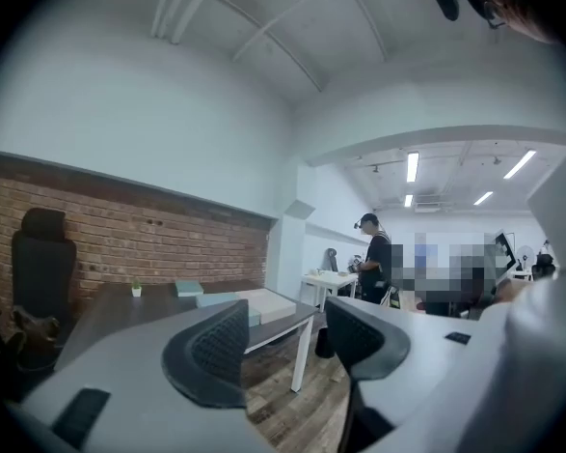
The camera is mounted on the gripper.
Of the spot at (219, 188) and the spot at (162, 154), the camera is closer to the spot at (162, 154).
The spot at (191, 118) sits 87 cm from the camera.
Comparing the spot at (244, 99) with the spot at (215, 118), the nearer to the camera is the spot at (215, 118).
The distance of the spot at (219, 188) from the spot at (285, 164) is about 86 cm.
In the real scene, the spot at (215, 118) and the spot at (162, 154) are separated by 56 cm, point to point.
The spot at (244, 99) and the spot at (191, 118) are 66 cm apart.
